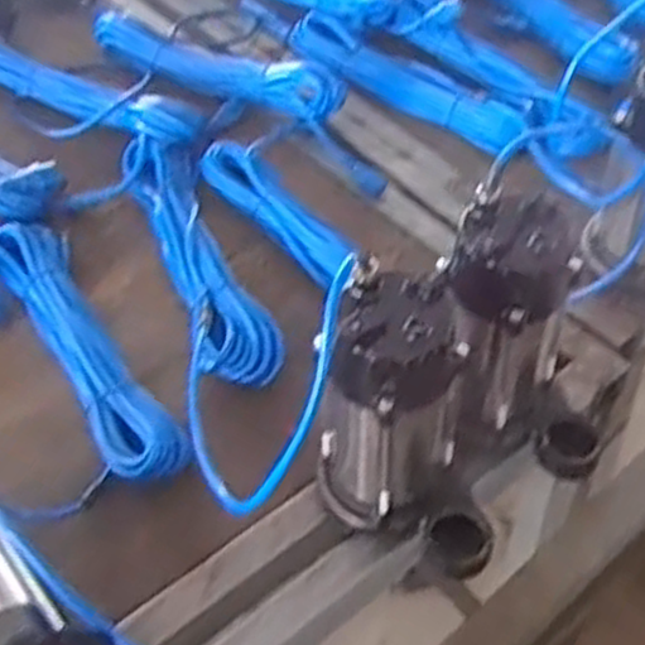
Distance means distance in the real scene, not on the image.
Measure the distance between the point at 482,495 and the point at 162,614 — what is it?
297 millimetres

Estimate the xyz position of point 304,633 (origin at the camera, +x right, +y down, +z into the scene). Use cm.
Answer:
(-1.4, 24.7, 77.1)

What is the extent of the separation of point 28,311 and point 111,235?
0.424 ft

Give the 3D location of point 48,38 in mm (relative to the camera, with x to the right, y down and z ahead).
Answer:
(-364, -378, 1246)

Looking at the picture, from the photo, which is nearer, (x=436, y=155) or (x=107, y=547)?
(x=107, y=547)

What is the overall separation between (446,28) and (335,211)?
1.007 ft

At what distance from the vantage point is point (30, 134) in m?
1.184

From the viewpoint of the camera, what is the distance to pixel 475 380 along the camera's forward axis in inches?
31.70

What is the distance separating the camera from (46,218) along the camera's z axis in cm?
103.0

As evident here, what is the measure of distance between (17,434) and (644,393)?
1.356 meters

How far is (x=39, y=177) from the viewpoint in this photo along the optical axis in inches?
40.72

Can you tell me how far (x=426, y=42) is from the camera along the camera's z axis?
1.186 metres

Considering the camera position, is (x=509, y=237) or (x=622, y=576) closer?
(x=509, y=237)

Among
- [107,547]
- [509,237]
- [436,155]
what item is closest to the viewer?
[509,237]

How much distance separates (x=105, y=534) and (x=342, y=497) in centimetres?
20.7

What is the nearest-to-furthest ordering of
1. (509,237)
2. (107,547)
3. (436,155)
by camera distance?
(509,237)
(107,547)
(436,155)

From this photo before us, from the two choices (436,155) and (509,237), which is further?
(436,155)

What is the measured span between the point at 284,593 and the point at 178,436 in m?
0.164

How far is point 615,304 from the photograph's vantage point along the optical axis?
938 mm

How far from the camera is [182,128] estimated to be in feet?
3.594

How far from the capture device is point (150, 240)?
1.012 m

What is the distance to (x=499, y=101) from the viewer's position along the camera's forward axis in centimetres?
110.3

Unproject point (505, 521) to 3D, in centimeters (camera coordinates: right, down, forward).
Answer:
(20.7, 22.4, 108.0)
